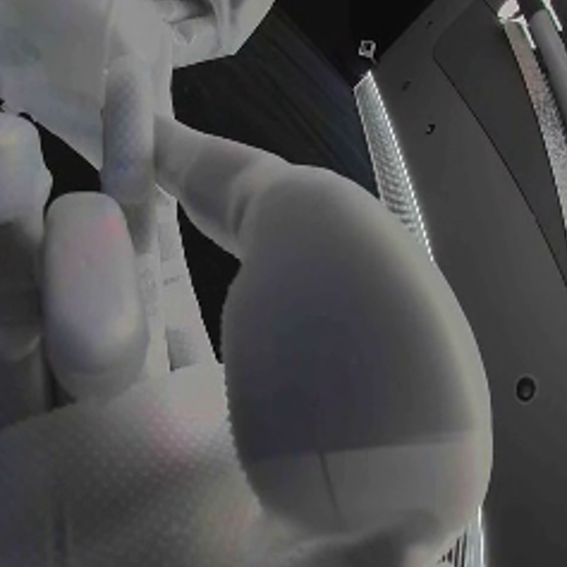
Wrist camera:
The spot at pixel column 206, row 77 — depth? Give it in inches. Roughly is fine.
~39 inches
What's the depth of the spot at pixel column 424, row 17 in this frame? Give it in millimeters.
~2200 millimeters
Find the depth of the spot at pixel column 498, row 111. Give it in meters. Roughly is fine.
~1.51 meters
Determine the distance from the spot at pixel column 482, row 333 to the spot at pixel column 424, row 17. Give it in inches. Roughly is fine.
~84 inches
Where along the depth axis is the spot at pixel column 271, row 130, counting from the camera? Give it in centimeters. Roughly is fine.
~120 centimeters
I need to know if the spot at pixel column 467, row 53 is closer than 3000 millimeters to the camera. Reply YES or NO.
YES
